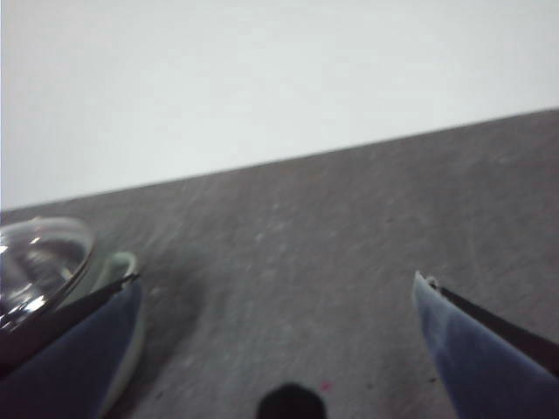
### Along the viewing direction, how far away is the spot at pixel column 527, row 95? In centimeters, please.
around 69.3 cm

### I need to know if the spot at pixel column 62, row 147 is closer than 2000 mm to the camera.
yes

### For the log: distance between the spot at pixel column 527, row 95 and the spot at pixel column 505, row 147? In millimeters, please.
around 135 mm

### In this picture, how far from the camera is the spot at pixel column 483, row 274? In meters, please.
around 0.414 m

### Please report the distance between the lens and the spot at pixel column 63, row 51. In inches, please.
around 27.6 in

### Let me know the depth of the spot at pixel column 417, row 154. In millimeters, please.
around 689 mm

